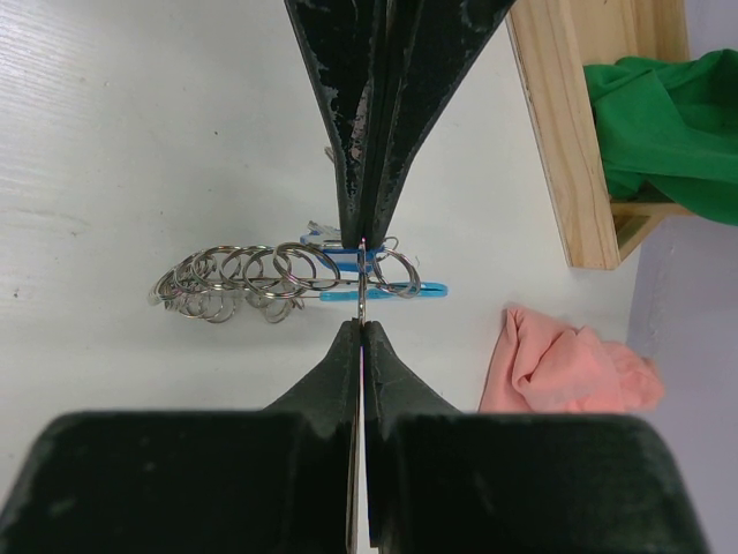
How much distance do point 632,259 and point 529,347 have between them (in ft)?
0.888

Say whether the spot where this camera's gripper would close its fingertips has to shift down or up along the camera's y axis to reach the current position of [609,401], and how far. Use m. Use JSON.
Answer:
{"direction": "down", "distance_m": 0.114}

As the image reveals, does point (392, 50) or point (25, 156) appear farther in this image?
point (25, 156)

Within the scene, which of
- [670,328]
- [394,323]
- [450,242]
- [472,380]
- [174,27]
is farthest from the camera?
[670,328]

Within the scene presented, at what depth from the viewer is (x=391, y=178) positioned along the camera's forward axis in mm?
111

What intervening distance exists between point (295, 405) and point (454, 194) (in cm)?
33.5

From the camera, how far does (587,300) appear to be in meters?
0.532

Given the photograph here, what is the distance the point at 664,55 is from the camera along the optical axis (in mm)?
513

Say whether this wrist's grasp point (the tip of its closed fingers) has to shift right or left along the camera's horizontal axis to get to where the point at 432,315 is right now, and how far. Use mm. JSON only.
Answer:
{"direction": "right", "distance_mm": 57}

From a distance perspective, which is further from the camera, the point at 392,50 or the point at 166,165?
the point at 166,165

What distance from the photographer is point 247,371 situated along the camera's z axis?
0.978 feet

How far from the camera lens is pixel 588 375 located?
41.3 cm

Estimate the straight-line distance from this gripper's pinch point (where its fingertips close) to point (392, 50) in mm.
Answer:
89

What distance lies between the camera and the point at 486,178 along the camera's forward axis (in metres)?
0.411

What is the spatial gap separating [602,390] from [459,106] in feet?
1.046

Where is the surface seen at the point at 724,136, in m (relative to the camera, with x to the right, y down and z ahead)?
(0.367, -0.146, 0.460)

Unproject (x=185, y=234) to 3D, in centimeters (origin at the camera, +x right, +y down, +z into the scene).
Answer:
(-10.9, -2.6, 26.7)

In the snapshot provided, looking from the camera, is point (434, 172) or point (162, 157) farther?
point (434, 172)

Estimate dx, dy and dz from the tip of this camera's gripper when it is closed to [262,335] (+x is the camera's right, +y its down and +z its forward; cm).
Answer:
(-6.9, 2.1, 15.2)

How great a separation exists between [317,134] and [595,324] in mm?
423

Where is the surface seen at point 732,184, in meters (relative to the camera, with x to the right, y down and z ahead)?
(0.289, -0.075, 0.354)

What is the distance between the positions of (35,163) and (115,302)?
8.0 centimetres

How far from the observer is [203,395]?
0.283m

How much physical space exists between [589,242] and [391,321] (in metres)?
0.244

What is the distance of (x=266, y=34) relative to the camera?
11.10 inches

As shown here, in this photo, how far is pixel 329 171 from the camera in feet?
1.041

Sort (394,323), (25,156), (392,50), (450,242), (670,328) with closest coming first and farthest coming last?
1. (392,50)
2. (25,156)
3. (394,323)
4. (450,242)
5. (670,328)
